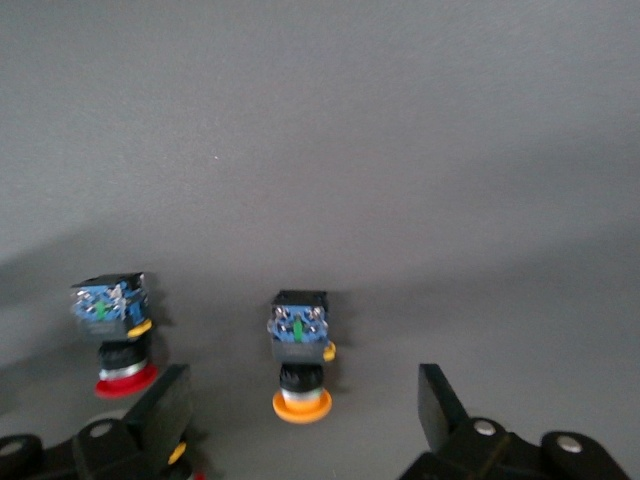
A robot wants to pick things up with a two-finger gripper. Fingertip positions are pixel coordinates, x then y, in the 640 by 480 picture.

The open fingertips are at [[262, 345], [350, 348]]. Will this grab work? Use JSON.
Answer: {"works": true}

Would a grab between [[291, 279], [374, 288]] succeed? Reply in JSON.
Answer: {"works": false, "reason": "finger_hits_object"}

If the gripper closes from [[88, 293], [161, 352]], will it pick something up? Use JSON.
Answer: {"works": false, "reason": "finger_hits_object"}

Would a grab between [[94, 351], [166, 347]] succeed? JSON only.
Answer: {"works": true}

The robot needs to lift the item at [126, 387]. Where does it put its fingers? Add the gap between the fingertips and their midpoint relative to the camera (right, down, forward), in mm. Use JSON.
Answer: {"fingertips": [[73, 316], [174, 315]], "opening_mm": 77, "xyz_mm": [-143, 53, 276]}

